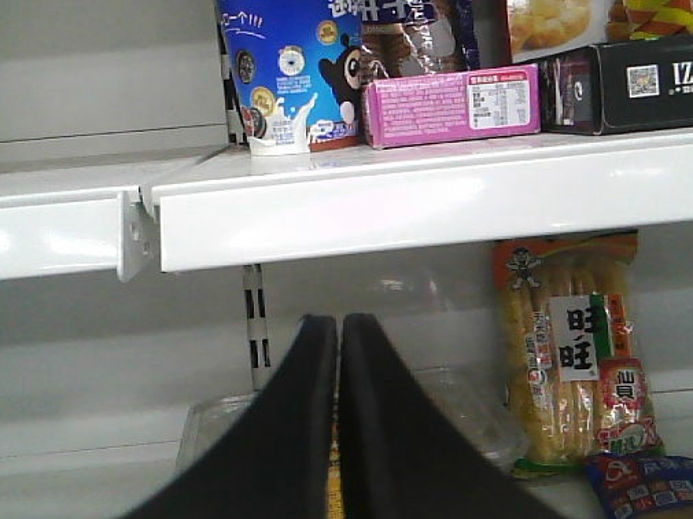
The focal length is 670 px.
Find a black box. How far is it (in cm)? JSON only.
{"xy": [675, 85], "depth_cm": 28.7}
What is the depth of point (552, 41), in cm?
54.1
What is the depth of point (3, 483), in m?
0.640
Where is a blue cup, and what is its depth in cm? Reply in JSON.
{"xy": [286, 43], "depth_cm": 36.8}
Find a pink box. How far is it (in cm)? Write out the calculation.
Position in the image: (450, 106)
Endpoints: (366, 116), (540, 98)
Size in the image = sqrt((540 - 366)^2 + (116 - 98)^2) = 175 px
Real size: about 8.8 cm
Depth = focal length * real size / size in the image = 670 * 8.8 / 175 = 33.7 cm
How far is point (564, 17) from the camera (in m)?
0.539
